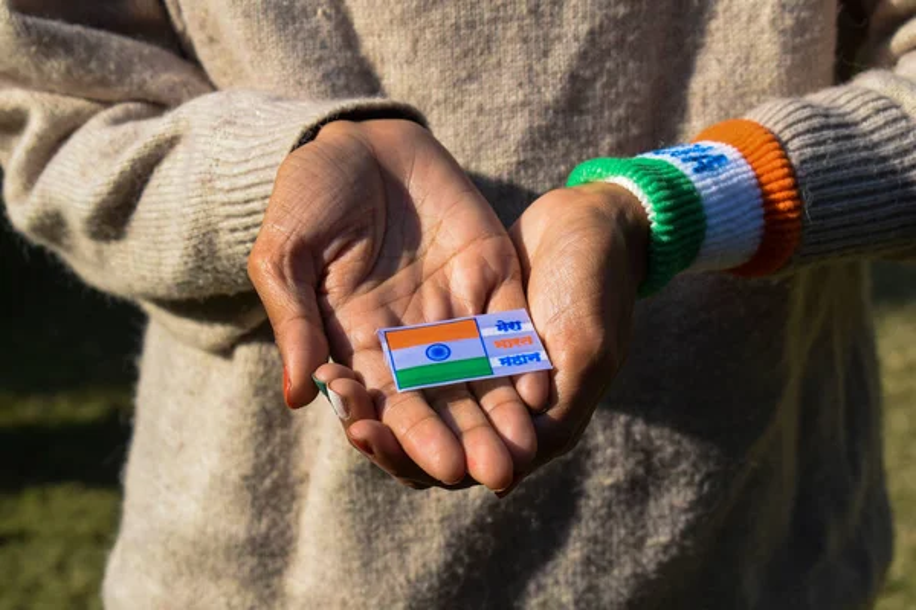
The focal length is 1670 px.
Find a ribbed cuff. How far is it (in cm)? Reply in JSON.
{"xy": [712, 202], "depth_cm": 62.1}
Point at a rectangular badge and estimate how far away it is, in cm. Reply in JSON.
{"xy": [463, 349], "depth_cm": 60.2}
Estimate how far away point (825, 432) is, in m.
0.754
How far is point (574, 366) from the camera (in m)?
0.580
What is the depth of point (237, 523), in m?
0.700
